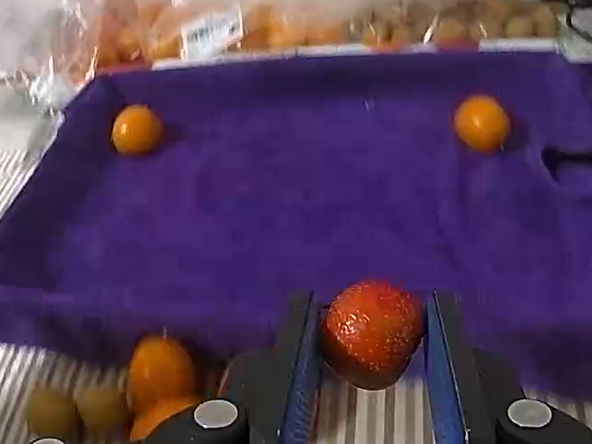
Question: Need the farther of the small reddish fruit near [373, 319] and the orange near [479, 119] from the camera.
Answer: the orange

Question: How much is the distance from the orange near [479, 119] to the purple towel near [317, 176], in centimetres?
Answer: ~9.9 centimetres

Question: Wider than 3 centimetres? I mean the small reddish fruit near [373, 319].
Answer: no

Question: From this vantage point, how far off is the purple towel, in centimetres?
Answer: ~32.6 centimetres

